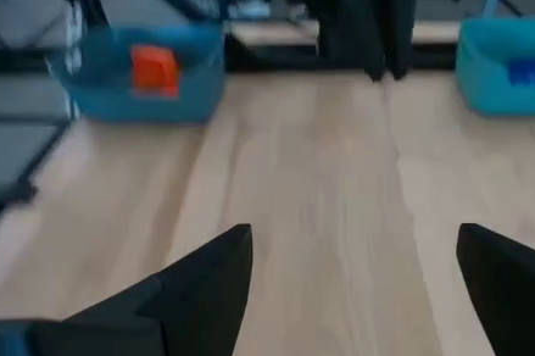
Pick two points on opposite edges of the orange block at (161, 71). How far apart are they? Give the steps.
Physical span: about 6.2 cm
Edges: (132, 71), (178, 71)
Span in pixels = 178 - 132 = 46 px
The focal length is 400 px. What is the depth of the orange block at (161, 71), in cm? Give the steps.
Depth = focal length * physical span / span in pixels = 400 * 6.2 / 46 = 53.9 cm
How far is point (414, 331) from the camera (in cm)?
30.2
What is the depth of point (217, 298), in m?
0.08
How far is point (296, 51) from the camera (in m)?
0.61
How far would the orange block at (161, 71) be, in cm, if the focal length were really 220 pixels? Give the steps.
Depth = focal length * physical span / span in pixels = 220 * 6.2 / 46 = 29.7 cm
